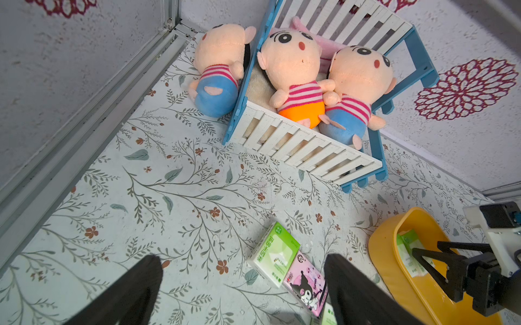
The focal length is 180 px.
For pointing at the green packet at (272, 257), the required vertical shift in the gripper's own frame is down.
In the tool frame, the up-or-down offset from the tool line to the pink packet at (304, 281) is 19.1 centimeters down.
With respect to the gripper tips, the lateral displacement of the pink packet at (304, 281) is 8.7 centimeters to the right.
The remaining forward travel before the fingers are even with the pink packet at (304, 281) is 10.8 centimeters.
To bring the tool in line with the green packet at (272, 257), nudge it right.
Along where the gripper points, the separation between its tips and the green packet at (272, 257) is 12.0 centimeters.
